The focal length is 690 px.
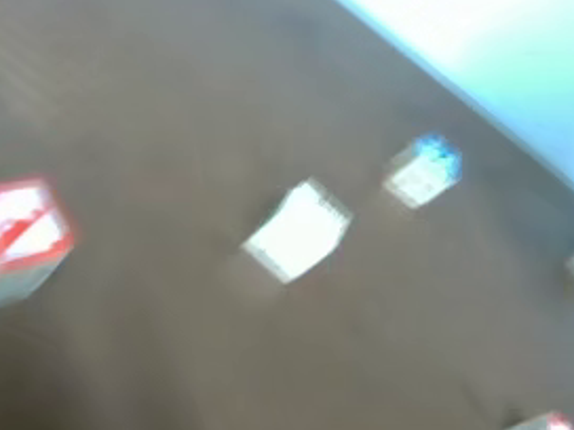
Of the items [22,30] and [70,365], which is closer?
[70,365]

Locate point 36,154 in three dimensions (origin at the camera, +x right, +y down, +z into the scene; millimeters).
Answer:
(-108, -26, 285)

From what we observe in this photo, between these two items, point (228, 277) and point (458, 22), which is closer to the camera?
point (228, 277)

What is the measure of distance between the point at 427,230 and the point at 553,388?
0.418 feet

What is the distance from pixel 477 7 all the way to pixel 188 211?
401 millimetres

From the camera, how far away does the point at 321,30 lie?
1.784 ft

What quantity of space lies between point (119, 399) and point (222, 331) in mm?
65

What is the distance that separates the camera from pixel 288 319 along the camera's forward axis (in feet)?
1.085

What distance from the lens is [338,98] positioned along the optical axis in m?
0.496

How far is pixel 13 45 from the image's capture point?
31.3 centimetres

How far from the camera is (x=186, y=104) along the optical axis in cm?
37.6

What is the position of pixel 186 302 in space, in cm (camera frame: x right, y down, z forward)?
(-4.4, 3.8, 29.4)

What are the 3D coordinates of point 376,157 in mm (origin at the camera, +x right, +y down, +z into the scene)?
(59, -40, 483)

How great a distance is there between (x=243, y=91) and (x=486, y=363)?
0.218 meters

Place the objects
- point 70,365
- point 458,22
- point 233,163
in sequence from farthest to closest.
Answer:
1. point 458,22
2. point 233,163
3. point 70,365

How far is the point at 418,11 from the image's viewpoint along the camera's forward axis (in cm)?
62.5

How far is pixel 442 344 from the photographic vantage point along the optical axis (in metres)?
0.404

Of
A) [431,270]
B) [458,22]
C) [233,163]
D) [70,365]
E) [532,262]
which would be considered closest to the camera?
[70,365]

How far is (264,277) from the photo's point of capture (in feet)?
1.104

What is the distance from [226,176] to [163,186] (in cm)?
4.5

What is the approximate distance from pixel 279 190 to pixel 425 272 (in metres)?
0.115

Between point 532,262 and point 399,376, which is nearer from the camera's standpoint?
point 399,376

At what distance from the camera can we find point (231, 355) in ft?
0.964
